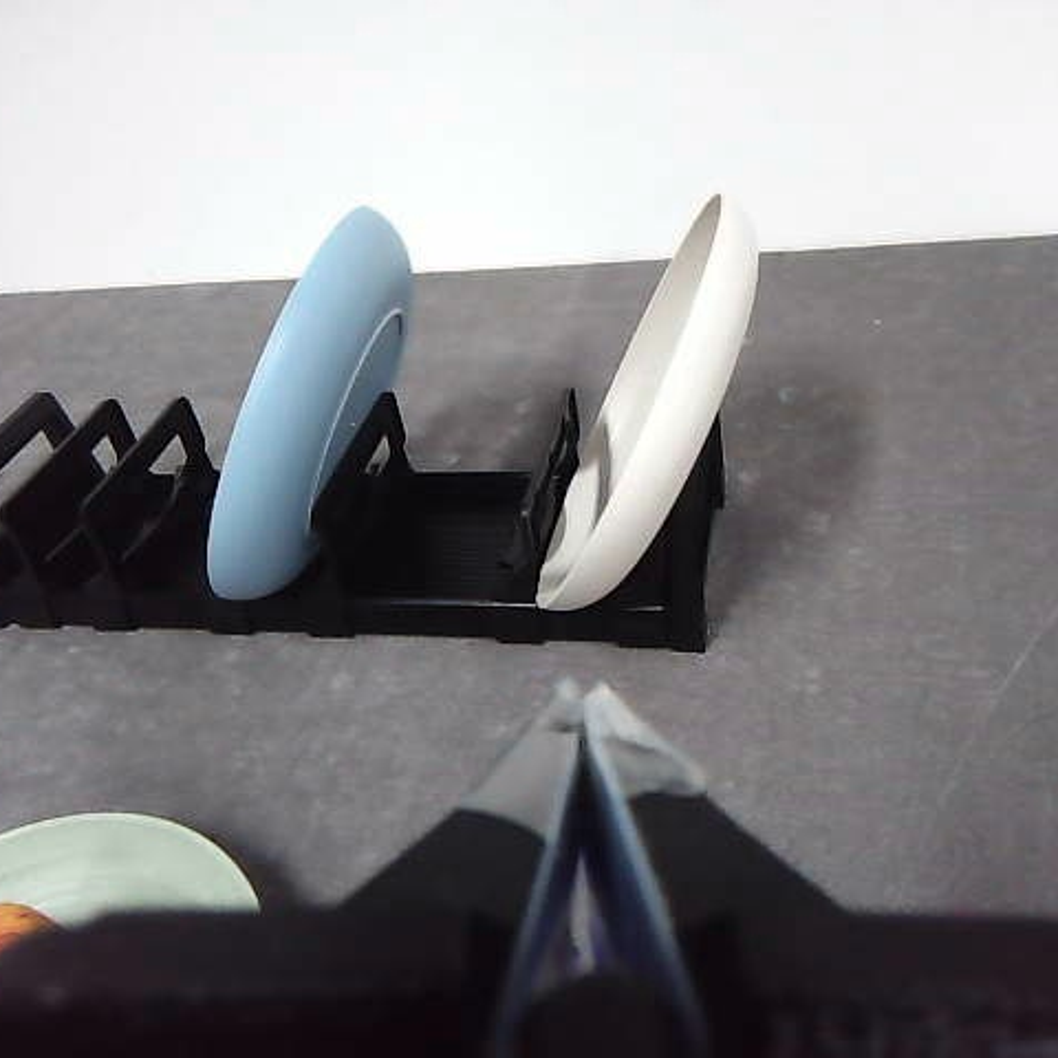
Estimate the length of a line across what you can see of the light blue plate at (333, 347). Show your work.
Physical span ≈ 18.2 cm
Edges: (222, 596), (391, 228)
Apparent span = √((391 − 222)² + (596 − 228)²) = 405 px
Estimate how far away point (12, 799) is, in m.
0.453
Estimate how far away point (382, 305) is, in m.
0.442
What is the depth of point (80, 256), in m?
0.889
